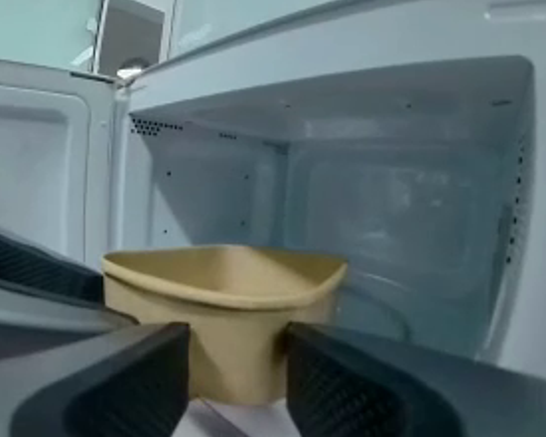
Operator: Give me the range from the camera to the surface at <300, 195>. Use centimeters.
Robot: Approximately 46.4cm
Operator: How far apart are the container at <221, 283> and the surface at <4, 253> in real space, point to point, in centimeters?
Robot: Approximately 15.4cm
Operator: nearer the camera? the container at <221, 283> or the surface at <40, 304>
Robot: The surface at <40, 304>
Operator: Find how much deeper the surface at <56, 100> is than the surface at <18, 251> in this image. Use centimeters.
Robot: Approximately 7.7cm
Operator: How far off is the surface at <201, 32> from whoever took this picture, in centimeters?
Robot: Approximately 75.5cm
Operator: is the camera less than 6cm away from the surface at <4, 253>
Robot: No
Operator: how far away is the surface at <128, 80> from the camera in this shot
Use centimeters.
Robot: Approximately 23.7cm
